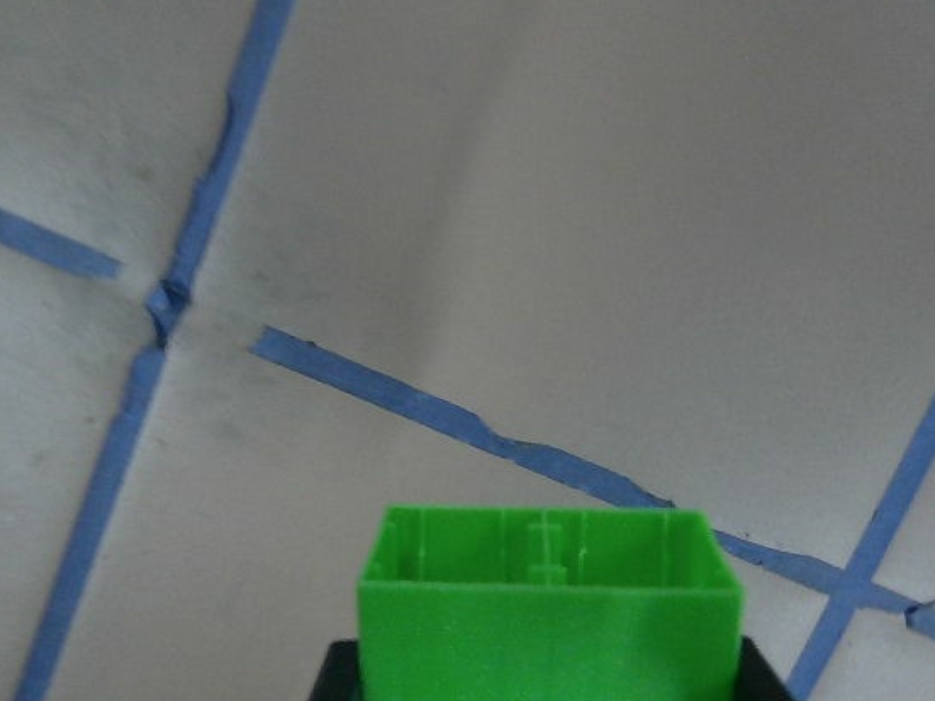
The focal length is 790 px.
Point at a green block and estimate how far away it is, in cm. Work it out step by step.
Pixel: (557, 644)
Edge pixels: (360, 651), (737, 651)
Span in the image = 737 − 360 = 377 px
Real span ≈ 6.3 cm
Depth = focal length × real span / span in the image = 790 × 6.3 / 377 = 13.2 cm
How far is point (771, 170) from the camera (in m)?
0.240
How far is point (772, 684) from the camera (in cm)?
13.1
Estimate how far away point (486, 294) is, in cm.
24.6
